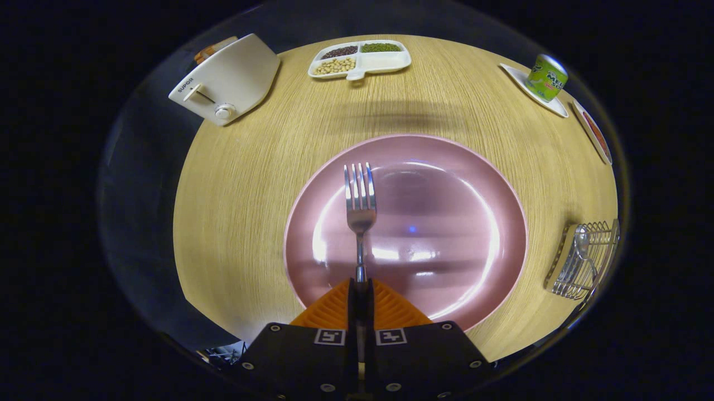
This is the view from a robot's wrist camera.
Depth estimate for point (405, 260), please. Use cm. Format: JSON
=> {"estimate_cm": 14.7}
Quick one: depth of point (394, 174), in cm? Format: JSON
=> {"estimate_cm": 15.5}
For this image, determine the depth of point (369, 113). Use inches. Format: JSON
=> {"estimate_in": 7.1}
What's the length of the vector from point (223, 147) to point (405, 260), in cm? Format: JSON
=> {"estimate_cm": 32.7}
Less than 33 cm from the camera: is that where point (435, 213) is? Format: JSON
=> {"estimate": true}
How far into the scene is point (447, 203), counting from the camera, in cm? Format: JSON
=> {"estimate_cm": 14.5}
